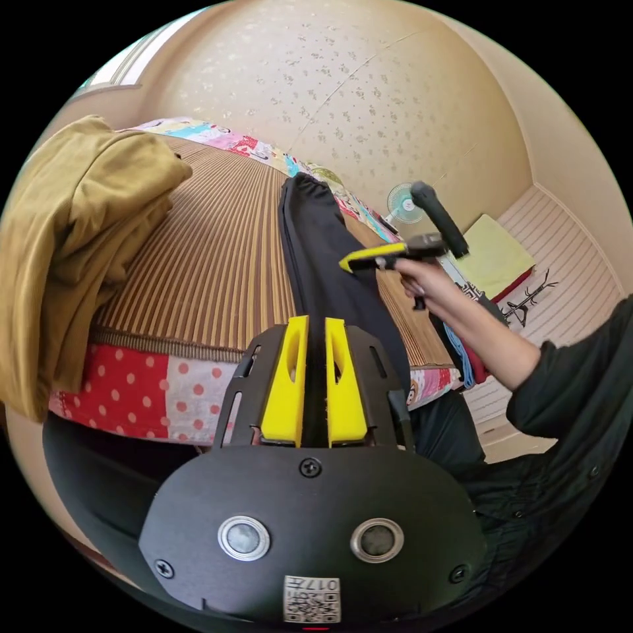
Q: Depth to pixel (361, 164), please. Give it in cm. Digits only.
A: 133.9
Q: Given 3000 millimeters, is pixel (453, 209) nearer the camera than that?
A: Yep.
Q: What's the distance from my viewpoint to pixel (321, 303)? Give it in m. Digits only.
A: 0.285
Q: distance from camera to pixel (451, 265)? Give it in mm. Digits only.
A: 2067
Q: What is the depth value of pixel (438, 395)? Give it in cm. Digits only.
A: 51.4
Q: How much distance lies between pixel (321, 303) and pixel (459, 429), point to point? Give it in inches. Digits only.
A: 22.1
